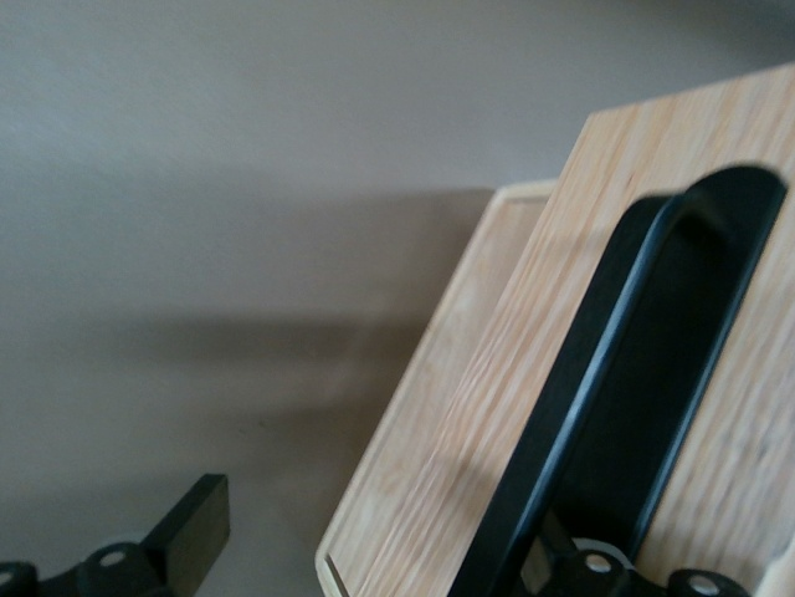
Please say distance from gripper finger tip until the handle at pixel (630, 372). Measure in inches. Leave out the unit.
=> 3.5
